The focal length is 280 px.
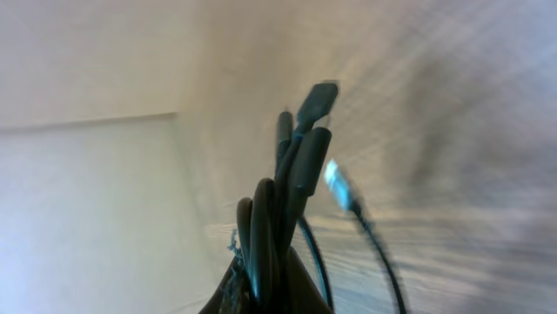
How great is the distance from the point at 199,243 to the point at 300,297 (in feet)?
3.10

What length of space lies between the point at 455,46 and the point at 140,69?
64.8 cm

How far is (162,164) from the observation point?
0.95m

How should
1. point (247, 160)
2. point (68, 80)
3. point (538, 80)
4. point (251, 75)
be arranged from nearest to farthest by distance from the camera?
point (538, 80), point (251, 75), point (247, 160), point (68, 80)

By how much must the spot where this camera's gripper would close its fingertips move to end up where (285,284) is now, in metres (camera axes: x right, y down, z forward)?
(0.002, -0.004, -0.027)

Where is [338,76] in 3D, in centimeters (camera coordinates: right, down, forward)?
(4.8, -6.1, 21.6)

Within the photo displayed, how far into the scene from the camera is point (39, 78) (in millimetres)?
571

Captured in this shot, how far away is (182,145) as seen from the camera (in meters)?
0.98

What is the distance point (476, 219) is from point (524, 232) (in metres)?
0.02

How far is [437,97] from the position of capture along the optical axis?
152mm

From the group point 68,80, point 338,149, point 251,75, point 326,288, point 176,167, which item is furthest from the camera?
point 176,167

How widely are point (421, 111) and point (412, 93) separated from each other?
0.039 feet

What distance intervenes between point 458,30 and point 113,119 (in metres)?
0.99

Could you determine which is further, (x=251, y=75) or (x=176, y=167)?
(x=176, y=167)

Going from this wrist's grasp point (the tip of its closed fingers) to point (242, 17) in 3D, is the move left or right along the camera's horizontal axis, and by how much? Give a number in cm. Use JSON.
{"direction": "left", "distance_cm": 4.1}

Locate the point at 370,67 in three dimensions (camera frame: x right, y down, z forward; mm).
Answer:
(63, -59, 188)

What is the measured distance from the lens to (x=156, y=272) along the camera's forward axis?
861 mm

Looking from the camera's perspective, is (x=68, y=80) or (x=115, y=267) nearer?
(x=68, y=80)

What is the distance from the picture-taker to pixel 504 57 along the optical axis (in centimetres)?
12.2

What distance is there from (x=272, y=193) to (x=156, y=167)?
93.2cm

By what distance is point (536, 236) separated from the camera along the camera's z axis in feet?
0.41

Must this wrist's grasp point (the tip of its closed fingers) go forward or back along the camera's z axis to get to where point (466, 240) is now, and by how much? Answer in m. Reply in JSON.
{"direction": "forward", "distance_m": 0.060}

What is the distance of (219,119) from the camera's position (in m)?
0.52

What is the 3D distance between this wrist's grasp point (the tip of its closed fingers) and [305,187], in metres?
0.03

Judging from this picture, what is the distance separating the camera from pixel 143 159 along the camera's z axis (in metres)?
0.93

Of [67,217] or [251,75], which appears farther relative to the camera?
[67,217]

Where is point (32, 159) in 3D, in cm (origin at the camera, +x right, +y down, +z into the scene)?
(-70.8, 1.0, 81.2)
